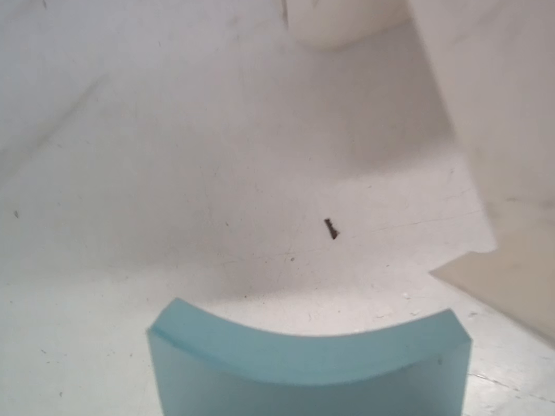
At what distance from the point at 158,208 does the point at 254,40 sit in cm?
9.0

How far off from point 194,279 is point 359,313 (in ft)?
0.29

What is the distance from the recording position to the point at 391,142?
174mm

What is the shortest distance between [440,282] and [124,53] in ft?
0.62

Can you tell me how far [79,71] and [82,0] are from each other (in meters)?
0.03

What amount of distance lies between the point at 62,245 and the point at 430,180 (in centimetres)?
18.9

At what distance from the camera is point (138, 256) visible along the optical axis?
7.29 inches

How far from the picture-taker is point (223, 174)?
18.2cm

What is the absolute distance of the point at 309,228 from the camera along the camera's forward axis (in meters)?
0.18

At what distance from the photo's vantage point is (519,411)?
0.562ft

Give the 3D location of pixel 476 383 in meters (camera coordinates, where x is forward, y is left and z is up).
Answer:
(0.173, -0.107, -0.088)

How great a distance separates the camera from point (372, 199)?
0.17m

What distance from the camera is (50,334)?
18.8cm

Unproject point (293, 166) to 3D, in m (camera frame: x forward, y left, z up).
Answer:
(0.179, -0.009, 0.019)

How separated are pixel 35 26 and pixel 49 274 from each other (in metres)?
0.11

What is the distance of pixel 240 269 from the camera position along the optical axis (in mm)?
181

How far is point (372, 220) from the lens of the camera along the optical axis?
175 millimetres

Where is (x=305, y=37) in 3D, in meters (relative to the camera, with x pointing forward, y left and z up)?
(0.178, -0.015, 0.076)
